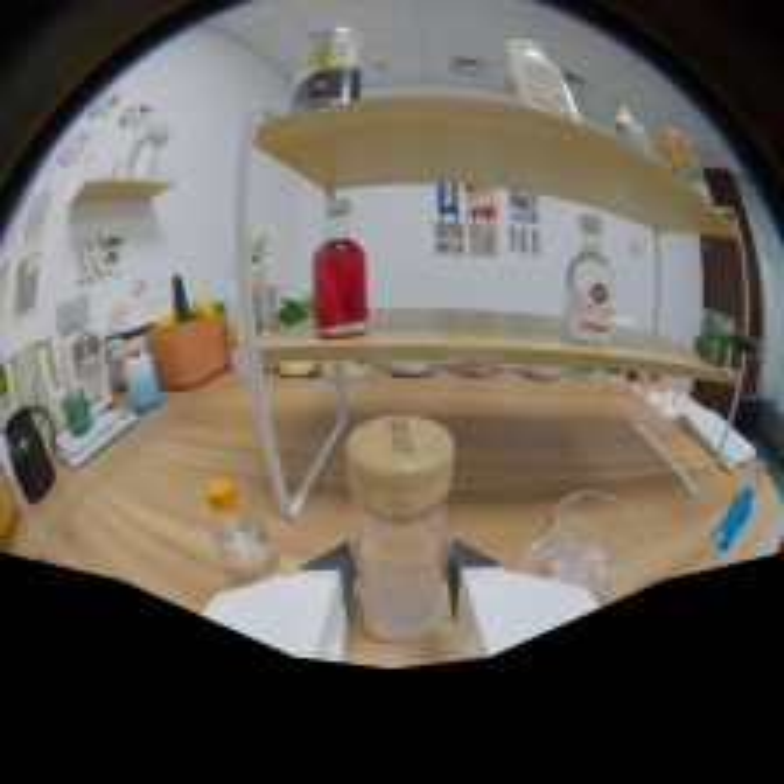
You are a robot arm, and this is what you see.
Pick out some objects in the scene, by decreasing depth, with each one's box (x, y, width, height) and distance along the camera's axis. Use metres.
1. orange basket: [147, 312, 84, 76]; 0.550 m
2. red liquid bottle: [312, 200, 56, 140]; 0.184 m
3. clear glass liquor bottle: [564, 214, 52, 132]; 0.169 m
4. clear glass pitcher: [528, 490, 112, 112]; 0.160 m
5. clear bottle with orange cap: [206, 480, 70, 104]; 0.152 m

